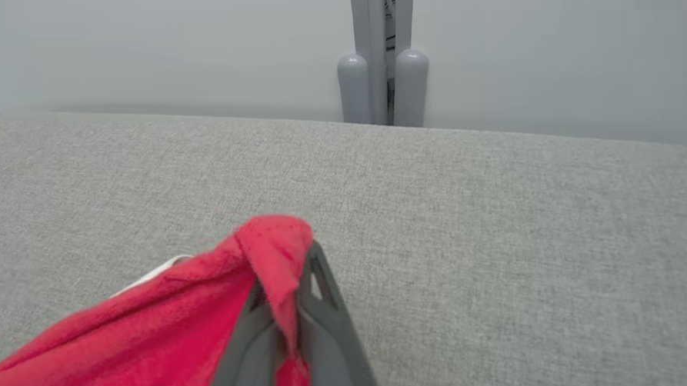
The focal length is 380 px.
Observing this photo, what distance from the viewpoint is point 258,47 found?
1.642 ft

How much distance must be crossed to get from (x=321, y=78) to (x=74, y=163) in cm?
35.0

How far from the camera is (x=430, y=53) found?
479mm

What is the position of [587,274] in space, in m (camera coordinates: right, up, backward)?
(0.098, -0.034, -0.163)

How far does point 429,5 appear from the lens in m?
0.44

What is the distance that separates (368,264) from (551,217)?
3.39 inches

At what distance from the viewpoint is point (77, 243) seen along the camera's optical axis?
0.19m

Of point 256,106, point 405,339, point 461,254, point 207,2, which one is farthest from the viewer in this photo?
point 256,106

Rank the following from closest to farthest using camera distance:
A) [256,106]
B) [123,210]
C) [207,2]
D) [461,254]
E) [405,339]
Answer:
[405,339] < [461,254] < [123,210] < [207,2] < [256,106]

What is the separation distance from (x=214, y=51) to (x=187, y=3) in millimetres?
68

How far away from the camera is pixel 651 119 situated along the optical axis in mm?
488

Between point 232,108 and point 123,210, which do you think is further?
point 232,108

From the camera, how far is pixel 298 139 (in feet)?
0.79

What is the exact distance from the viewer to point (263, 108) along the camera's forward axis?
0.58m

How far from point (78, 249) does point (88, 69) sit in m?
0.53

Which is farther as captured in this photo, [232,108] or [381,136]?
[232,108]

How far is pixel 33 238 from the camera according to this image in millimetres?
198

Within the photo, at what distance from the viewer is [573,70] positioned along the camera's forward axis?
460mm

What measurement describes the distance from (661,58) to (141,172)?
1.666 feet

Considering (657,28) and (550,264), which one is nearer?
(550,264)

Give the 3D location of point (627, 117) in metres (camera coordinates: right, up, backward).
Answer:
(0.332, 0.088, -0.493)

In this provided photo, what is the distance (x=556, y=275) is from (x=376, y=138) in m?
0.12

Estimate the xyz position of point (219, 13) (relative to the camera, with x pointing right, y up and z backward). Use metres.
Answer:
(-0.155, 0.224, -0.468)
